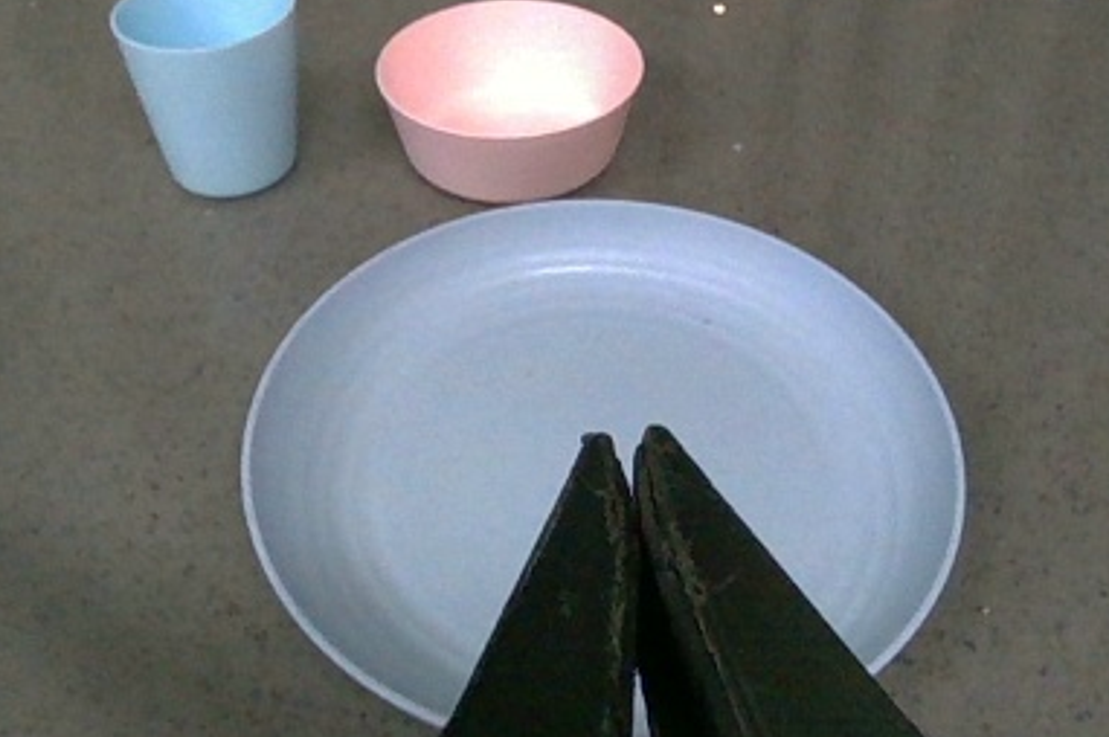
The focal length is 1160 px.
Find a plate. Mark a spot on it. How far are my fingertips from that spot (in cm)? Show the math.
Where the fingertips would meet: pixel (622, 462), depth ≈ 10.0 cm
Plate: pixel (425, 404), depth ≈ 40.2 cm
Ahead = object depth − fingertip depth = 40.2 − 10.0 = 30.2 cm
Right of the fingertips ≈ -4.5 cm
Down from the fingertips ≈ 4.8 cm
Straight-line distance = √(ahead² + right² + down²) = √(30.2² + (-4.5)² + 4.8²) = 30.9 cm
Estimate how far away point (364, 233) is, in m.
0.495
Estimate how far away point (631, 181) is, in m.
0.524
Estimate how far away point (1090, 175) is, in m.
0.528
